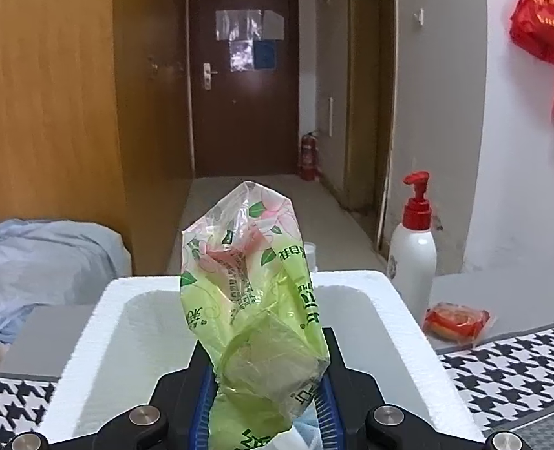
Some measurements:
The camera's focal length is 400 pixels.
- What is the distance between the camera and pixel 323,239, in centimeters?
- 253.8 cm
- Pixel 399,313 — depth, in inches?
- 8.3 in
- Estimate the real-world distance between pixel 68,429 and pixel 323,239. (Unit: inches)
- 96.0 in
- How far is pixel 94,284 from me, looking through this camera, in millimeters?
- 1126 mm
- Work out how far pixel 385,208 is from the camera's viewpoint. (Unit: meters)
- 2.248 m
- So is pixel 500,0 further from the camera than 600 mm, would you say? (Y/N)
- Y
